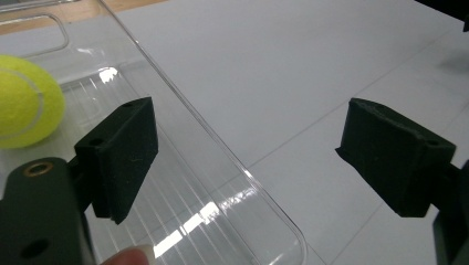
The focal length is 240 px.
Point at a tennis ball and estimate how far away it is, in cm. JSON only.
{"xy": [31, 96], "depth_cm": 16.6}
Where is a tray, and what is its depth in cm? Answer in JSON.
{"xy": [206, 214], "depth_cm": 17.5}
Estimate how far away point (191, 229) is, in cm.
16.7
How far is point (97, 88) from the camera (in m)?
0.243
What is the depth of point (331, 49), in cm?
34.3
